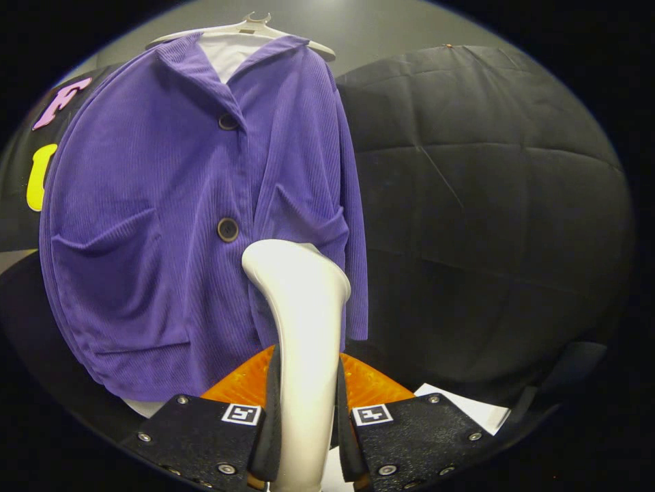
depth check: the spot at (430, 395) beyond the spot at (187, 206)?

no

